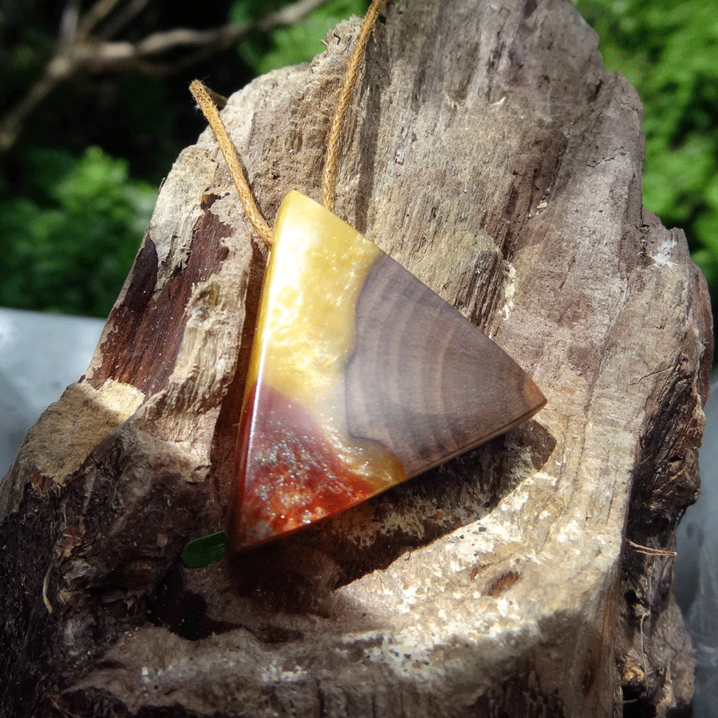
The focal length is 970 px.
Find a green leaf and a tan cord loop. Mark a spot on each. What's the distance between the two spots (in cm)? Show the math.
Green leaf: pixel (205, 550), depth ≈ 10.9 cm
Tan cord loop: pixel (231, 159), depth ≈ 12.9 cm
Difference across the image ≈ 4.8 cm
Depth difference = 12.9 - 10.9 = 2.0 cm
Distance = √(difference across the image² + depth difference²) = √(4.8² + 2.0²) = 5.2 cm
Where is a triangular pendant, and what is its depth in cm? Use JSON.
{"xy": [357, 380], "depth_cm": 11.3}
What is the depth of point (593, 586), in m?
0.108
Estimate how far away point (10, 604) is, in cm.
11.1
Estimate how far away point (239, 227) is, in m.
0.127
